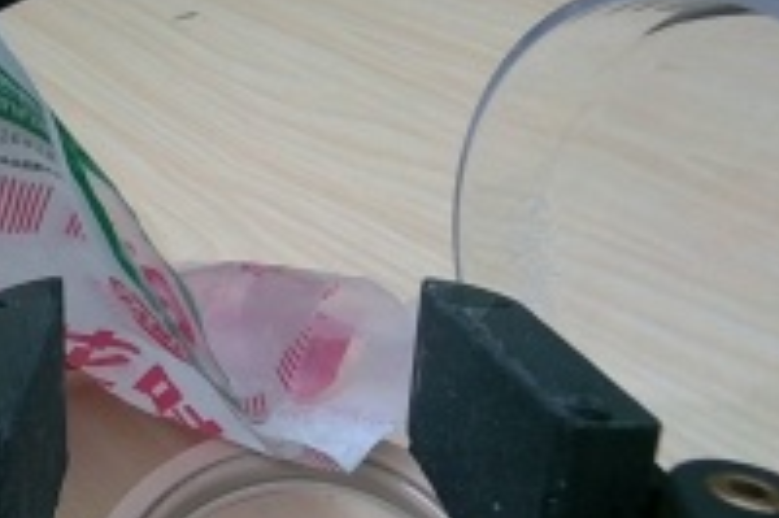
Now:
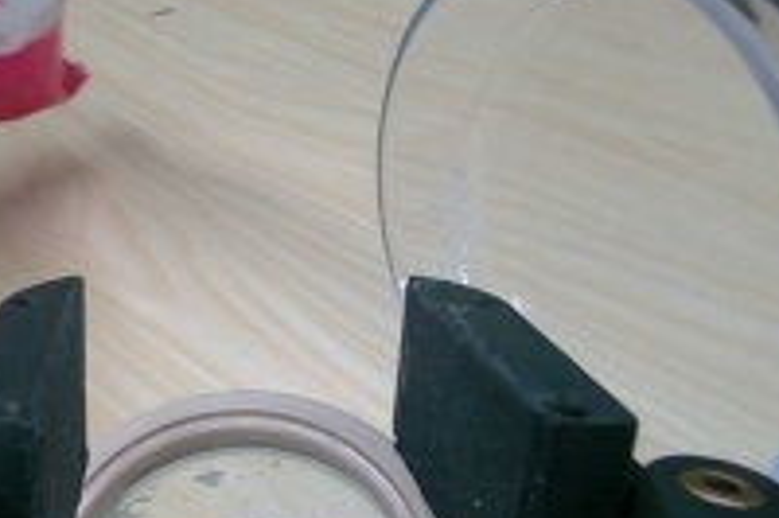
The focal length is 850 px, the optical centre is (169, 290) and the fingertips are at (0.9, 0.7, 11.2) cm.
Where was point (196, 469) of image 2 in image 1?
[246, 503]
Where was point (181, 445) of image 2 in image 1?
[232, 480]
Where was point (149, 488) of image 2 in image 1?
out of view
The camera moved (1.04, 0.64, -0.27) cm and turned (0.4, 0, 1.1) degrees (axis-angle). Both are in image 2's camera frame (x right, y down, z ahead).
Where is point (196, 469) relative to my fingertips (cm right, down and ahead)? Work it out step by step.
Match in image 1: (246, 503)
Lens distortion: small
Without the rotation = (246, 503) rotated by (-0.4, 0, -1.1) degrees = (250, 508)
Disparity in x = 250 - 196 = 54 px
Pixels from centre = 250 - 169 = 81 px
Depth = (focal length * move right - pixels from centre * move ahead) / disparity = (850 * 1.04 - 81 * (-0.27)) / 54 = (884 - (-21.87)) / 54 = 905.87 / 54 = 16.8 cm
Right of the camera = (x - centre x) * depth / focal length = (196 - 169) * 16.8 / 850 = 0.5 cm
Down from the camera = (y - centre y) * depth / focal length = (469 - 290) * 16.8 / 850 = 3.5 cm
Offset = (right, down, depth) - fingertips = (0.5, 3.5, 16.8) - (0.9, 0.7, 11.2) = (-0.4, 2.8, 5.6) cm
Between the fingers? no
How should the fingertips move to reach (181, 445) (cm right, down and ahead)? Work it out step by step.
Match in image 1: (232, 480)
Lens distortion: small
Without the rotation = (232, 480) rotated by (-0.4, 0, -1.1) degrees = (236, 485)
Disparity in x = 236 - 181 = 55 px
Pixels from centre = 236 - 169 = 67 px
Depth = (focal length * move right - pixels from centre * move ahead) / disparity = (850 * 1.04 - 67 * (-0.27)) / 55 = (884 - (-18.09)) / 55 = 902.09 / 55 = 16.4 cm
Right of the camera = (x - centre x) * depth / focal length = (181 - 169) * 16.4 / 850 = 0.2 cm
Down from the camera = (y - centre y) * depth / focal length = (445 - 290) * 16.4 / 850 = 3.0 cm
Offset = (right, down, depth) - fingertips = (0.2, 3.0, 16.4) - (0.9, 0.7, 11.2) = (-0.7, 2.3, 5.2) cm
Between the fingers? no
